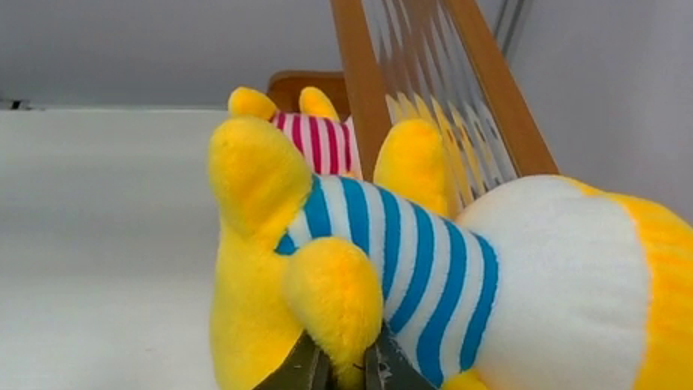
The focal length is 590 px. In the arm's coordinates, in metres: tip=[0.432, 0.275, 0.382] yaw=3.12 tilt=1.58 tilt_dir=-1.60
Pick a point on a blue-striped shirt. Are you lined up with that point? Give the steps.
Blue-striped shirt: at (437, 267)
Where the gripper would land if it went straight down: (351, 333)
Offset right in the image ≈ 0.023 m
Offset up in the image ≈ 0.019 m
Image right, in the arm's axes = (cos(yaw), sin(yaw)) = (cos(3.12), sin(3.12)) = (-1.000, 0.022)
Image up, in the arm's axes = (-sin(yaw), cos(yaw)) = (-0.022, -1.000)
Move = offset right × image right + offset up × image up = 0.023 × (-1.000, 0.022) + 0.019 × (-0.022, -1.000) = (-0.023, -0.018) m
Goal = tip + move = (0.432, 0.275) + (-0.023, -0.018) = (0.409, 0.257) m
Distance to move = √((-0.023)² + (-0.018)²) = 0.029 m
Lined up (within 0.02 m)? 0.029 ≥ 0.02, so no
